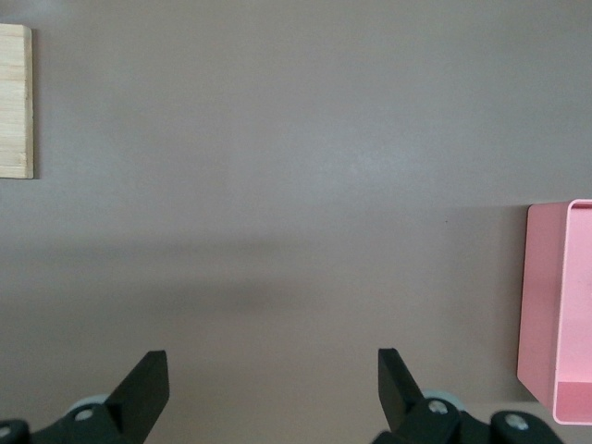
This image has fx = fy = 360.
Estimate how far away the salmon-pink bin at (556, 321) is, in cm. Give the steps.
True size ≈ 30.5 cm
Edges: (554, 203), (554, 418)
Apparent size = 418 − 203 = 215 px
Distance = focal length × true size ÷ apparent size = 360 × 30.5 ÷ 215 = 51.1 cm
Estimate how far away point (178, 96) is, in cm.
57.0
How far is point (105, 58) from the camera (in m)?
0.567
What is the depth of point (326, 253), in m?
0.588
